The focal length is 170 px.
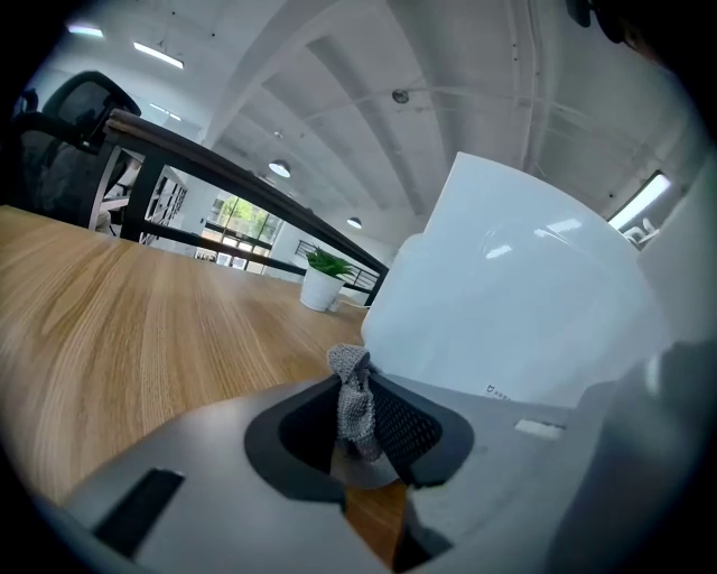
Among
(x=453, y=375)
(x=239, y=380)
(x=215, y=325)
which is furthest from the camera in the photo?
(x=215, y=325)

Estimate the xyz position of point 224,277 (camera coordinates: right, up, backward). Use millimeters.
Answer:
(-308, 23, -334)

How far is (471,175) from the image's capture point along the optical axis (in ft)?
0.312

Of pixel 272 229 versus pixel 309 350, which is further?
pixel 272 229

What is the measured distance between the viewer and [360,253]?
102.6cm

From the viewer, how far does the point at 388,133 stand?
9.334ft

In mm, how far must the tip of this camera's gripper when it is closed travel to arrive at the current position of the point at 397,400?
40

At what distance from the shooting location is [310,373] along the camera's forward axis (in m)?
0.198

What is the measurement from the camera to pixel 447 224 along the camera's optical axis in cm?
10.0

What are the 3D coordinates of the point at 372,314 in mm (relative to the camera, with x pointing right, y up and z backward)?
(11, -20, -124)

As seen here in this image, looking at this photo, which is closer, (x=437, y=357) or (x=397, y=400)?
(x=397, y=400)

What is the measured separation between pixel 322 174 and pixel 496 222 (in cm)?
691.2

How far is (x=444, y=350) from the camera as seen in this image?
0.103 metres

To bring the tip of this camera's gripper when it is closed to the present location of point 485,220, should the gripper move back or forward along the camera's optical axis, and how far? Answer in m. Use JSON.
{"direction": "back", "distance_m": 0.020}

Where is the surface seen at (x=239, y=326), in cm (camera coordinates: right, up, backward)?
(-16.9, -5.6, -21.0)

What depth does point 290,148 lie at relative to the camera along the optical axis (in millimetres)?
4319

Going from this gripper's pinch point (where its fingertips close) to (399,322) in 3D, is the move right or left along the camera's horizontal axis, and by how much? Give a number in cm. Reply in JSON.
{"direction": "right", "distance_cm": 2.2}

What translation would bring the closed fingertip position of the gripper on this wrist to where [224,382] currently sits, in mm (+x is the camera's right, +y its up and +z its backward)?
(-130, -34, -10)

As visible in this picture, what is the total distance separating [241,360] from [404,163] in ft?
15.757

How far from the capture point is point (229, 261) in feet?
22.425

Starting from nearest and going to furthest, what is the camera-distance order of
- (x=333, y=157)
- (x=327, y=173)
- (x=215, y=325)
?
(x=215, y=325)
(x=333, y=157)
(x=327, y=173)

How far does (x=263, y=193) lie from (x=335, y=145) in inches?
191.85

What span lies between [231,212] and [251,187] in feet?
25.756

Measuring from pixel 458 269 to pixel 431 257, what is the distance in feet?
0.062

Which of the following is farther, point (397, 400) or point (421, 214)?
point (421, 214)

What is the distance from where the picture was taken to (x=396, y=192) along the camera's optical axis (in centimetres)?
503.8

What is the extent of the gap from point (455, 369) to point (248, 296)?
36.6 cm
